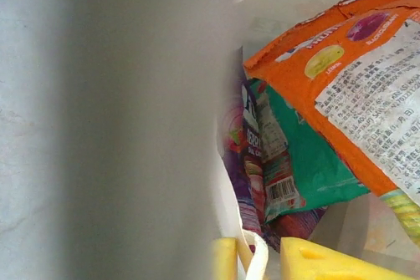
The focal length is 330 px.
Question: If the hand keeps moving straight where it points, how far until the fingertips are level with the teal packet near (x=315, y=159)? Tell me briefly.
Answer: 156 mm ahead.

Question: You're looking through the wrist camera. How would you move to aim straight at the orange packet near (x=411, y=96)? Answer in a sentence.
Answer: Translate 49 mm right and 36 mm up.

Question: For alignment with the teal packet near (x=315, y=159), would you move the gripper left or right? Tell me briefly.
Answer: From what I can see, right.

